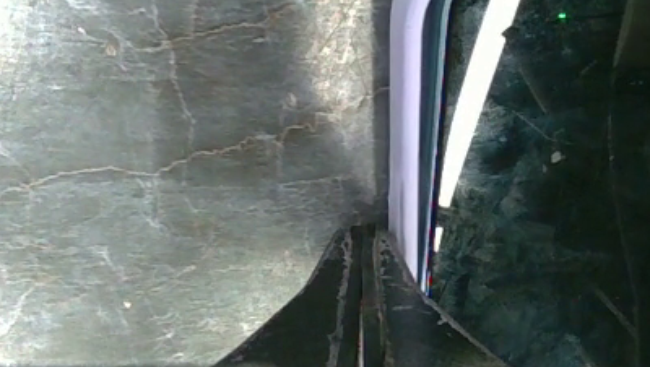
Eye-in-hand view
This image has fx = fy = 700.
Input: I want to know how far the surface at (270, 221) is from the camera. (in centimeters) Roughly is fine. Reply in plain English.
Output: Depth: 15 cm.
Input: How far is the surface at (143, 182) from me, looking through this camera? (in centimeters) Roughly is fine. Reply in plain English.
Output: Somewhere near 14 cm.
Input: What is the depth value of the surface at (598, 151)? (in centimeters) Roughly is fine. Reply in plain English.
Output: Roughly 14 cm.
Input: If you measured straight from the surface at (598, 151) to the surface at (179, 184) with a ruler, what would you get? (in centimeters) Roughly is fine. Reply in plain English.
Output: I get 8 cm.
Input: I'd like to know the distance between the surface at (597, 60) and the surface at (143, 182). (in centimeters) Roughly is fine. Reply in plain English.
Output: My estimate is 9 cm.
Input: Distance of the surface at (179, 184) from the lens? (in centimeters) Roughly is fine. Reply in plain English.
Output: I'd say 14 cm.
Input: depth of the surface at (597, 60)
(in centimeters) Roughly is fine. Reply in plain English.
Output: Approximately 13 cm.
